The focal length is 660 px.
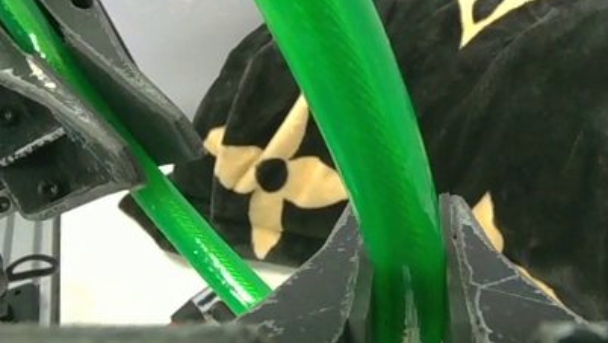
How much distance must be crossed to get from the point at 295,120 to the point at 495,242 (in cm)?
19.5

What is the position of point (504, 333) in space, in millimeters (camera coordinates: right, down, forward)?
(23, 18, 72)

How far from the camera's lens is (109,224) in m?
0.740

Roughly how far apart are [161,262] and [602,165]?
434 millimetres

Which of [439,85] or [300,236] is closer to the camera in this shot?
[439,85]

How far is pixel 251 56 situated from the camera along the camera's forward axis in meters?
0.622

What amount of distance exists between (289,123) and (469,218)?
448mm

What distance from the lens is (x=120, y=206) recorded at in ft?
2.456

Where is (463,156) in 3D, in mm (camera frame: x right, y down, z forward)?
(122, -11, 487)

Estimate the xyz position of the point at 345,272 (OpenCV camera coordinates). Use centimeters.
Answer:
(0.6, 1.5, 9.7)

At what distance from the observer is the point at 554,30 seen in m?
0.470

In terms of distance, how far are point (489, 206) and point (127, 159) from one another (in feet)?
1.146

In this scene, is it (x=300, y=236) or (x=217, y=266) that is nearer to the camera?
(x=217, y=266)

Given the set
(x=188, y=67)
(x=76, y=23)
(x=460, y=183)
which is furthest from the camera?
(x=188, y=67)

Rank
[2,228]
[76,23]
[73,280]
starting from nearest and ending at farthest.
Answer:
1. [76,23]
2. [73,280]
3. [2,228]

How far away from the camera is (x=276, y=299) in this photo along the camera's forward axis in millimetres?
90

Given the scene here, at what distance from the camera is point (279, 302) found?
8.8cm

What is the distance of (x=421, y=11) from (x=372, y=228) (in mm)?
479

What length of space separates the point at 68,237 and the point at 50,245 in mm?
18

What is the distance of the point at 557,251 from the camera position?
467 mm

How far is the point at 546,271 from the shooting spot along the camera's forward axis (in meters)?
0.487

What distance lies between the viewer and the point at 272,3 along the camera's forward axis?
81 mm

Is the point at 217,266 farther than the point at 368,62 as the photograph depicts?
Yes
